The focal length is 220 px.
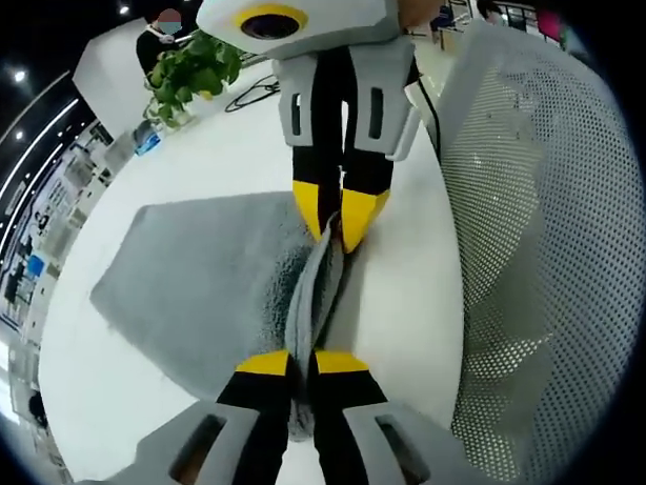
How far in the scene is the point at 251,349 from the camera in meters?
0.117

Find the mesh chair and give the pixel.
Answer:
[549,235]

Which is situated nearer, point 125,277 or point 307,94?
point 307,94

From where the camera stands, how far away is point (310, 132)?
0.121 metres

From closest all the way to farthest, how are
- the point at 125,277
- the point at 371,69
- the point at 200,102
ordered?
the point at 371,69 < the point at 125,277 < the point at 200,102

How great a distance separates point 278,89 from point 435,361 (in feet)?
1.990

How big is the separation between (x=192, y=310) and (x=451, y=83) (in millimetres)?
358

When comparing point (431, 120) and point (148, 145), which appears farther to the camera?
point (148, 145)

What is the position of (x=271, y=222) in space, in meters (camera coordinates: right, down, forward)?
(-0.041, -0.016, 0.179)

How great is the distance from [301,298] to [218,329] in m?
0.070

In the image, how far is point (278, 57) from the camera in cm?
9.8

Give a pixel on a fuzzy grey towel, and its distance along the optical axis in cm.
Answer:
(202, 287), 16.0 cm

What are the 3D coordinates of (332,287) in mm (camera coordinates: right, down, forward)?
(6, 28, 137)

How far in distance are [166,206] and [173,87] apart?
1.557 feet

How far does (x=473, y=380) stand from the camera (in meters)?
0.091

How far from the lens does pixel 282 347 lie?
4.48 inches

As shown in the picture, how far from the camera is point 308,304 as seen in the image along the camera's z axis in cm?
11.6

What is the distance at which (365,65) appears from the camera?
0.083m

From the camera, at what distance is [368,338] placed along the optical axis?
0.420 ft

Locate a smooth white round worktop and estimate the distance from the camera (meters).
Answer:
(402, 298), 0.137 meters
